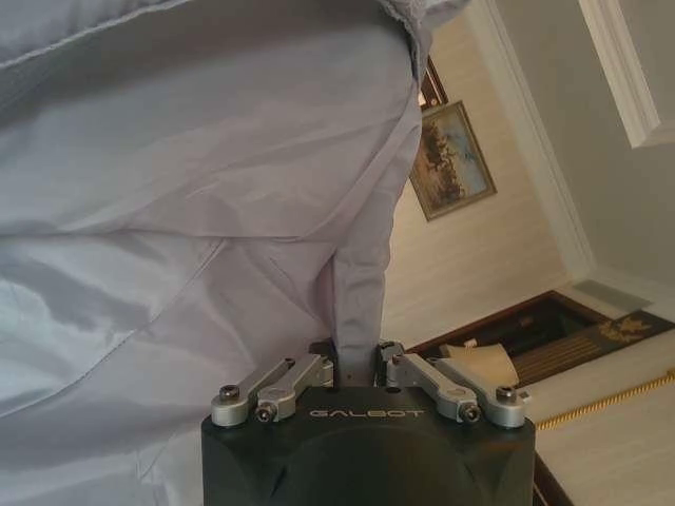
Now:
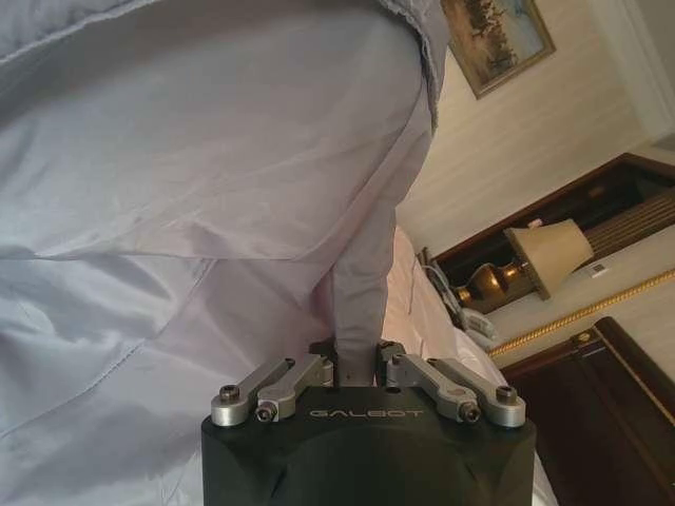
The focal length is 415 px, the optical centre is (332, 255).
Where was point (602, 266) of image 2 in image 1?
[527, 393]
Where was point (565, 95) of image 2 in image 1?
[503, 231]
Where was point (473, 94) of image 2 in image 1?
[424, 217]
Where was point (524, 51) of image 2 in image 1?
[471, 188]
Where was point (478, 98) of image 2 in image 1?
[428, 221]
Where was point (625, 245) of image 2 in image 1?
[548, 375]
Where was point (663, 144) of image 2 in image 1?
[583, 288]
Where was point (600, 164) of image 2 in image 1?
[530, 297]
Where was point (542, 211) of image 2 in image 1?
[476, 333]
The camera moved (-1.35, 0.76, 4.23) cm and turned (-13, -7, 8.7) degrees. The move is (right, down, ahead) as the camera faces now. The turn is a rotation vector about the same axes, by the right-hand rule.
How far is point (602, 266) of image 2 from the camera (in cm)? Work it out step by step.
Same point in image 1: (527, 393)
Lens distortion: small
With the camera's turn undone = (527, 393) rotated by (13, 7, -8.7) degrees = (596, 265)
Disparity in x = 596 - 602 = -6 px, too small to triangulate
Depth by eye ≈ 223.3 cm
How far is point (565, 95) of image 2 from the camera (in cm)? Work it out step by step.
Same point in image 1: (503, 231)
Lens distortion: small
With the camera's turn undone = (503, 231) rotated by (13, 7, -8.7) degrees = (562, 96)
Disparity in x = 562 - 565 = -3 px, too small to triangulate
Depth by eye ≈ 308.2 cm
